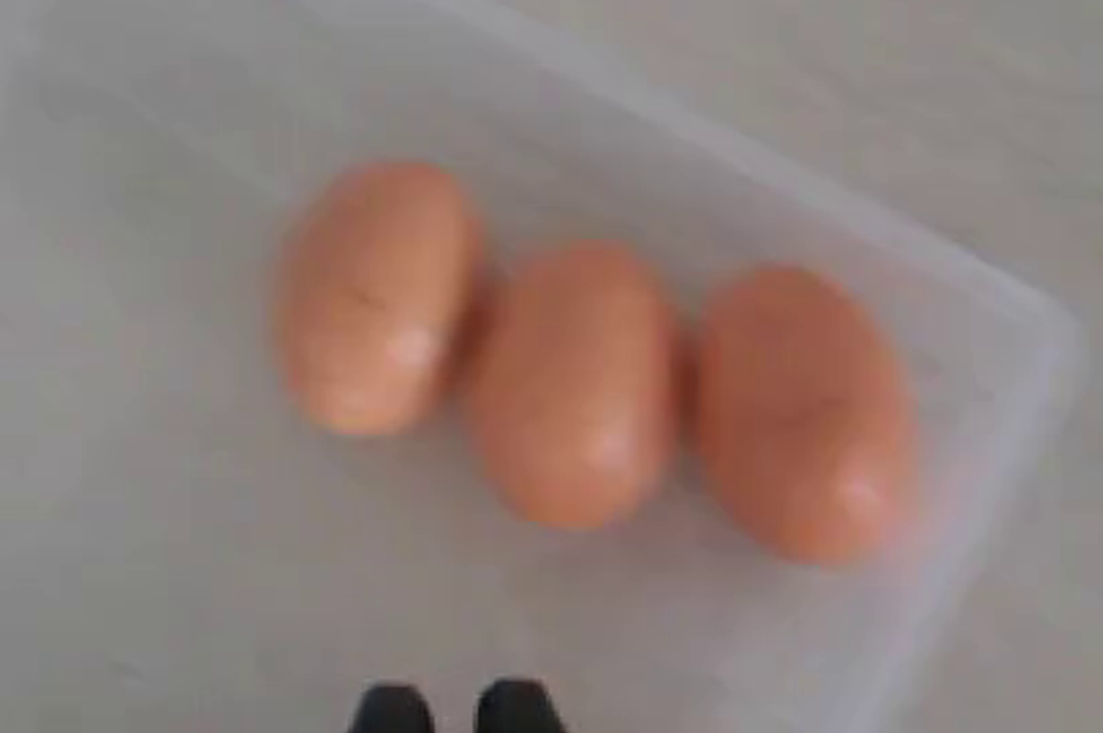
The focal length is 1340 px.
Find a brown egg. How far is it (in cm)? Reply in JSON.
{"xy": [808, 443], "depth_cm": 24.6}
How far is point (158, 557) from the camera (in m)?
0.312
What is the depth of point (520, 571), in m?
0.300
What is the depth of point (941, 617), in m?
0.287
